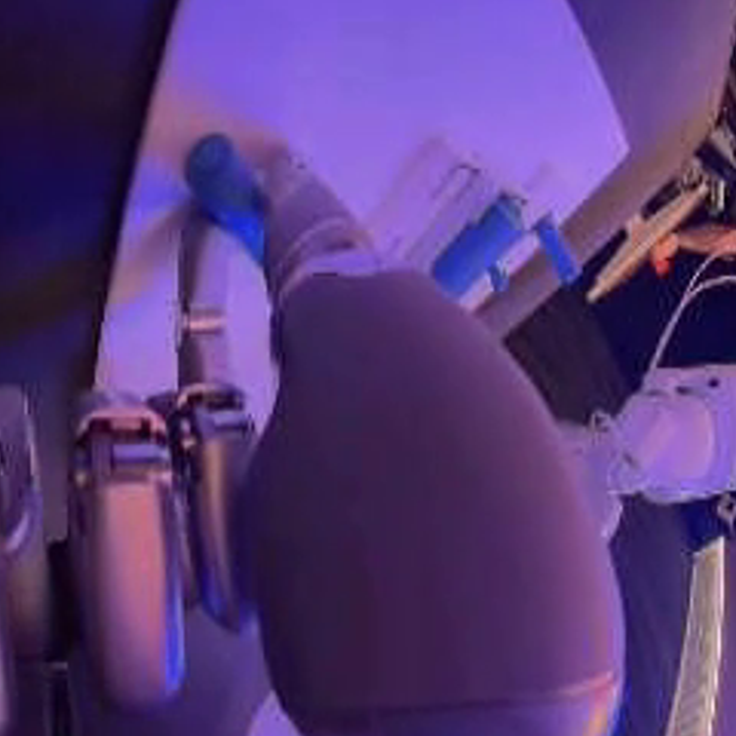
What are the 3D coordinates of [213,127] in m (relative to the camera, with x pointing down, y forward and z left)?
(-0.049, 0.093, 0.038)

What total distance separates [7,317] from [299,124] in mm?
101

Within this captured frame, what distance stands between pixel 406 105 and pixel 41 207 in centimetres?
11.4

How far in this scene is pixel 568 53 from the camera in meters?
0.158

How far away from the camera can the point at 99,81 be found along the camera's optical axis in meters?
0.066

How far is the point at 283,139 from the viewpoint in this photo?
0.111 metres

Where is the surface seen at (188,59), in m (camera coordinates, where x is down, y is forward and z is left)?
(-0.054, 0.074, 0.037)

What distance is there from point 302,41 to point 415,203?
0.280 feet

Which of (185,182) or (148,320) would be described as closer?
(185,182)

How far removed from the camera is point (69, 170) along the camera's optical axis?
7.6cm

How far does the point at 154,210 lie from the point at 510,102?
148mm

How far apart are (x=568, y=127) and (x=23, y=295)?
26.8 centimetres

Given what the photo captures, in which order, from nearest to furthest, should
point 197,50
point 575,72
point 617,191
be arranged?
point 197,50
point 575,72
point 617,191

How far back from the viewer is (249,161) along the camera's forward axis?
4.31 inches

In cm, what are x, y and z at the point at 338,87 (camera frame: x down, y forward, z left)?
(-6.4, 10.7, 0.6)

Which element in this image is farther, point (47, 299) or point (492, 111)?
point (492, 111)

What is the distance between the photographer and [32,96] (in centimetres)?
5.7

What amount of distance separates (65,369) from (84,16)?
11.3 cm

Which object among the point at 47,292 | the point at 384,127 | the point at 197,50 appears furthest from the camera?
the point at 384,127

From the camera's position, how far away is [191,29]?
0.069 m

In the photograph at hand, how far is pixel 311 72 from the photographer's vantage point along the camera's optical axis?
0.098m

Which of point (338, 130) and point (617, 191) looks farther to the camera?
point (617, 191)

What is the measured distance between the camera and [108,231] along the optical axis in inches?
3.85
